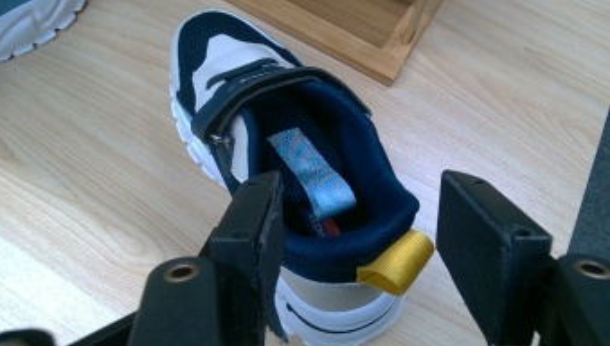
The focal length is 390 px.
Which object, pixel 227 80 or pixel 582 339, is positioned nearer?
pixel 582 339

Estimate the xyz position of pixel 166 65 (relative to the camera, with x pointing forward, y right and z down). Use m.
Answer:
(0.290, -0.100, -0.078)

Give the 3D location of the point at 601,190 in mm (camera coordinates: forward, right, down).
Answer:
(958, 767, 44)

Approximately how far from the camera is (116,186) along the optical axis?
0.253m

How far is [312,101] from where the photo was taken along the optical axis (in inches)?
8.35

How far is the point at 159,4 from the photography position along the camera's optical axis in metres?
0.311

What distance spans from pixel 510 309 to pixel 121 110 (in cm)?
26.8

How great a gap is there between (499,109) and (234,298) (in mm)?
280

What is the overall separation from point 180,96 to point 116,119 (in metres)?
0.066

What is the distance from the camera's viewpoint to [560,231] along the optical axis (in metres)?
0.255

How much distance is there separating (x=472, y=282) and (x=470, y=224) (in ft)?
0.042

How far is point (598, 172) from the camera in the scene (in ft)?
3.203

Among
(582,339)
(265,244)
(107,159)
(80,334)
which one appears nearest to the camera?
(582,339)

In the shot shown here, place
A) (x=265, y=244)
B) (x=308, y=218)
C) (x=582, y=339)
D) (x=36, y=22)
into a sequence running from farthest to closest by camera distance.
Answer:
(x=36, y=22), (x=308, y=218), (x=265, y=244), (x=582, y=339)

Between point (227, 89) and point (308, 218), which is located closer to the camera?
point (227, 89)

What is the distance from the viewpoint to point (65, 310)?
224 millimetres

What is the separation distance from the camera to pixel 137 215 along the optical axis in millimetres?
246

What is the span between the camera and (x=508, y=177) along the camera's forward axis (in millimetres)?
269

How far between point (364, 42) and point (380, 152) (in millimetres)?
144

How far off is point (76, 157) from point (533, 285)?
0.269 metres

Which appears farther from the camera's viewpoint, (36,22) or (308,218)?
(36,22)

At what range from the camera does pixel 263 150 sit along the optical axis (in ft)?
0.670

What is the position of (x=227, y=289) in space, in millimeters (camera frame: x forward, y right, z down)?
(75, -14, 22)
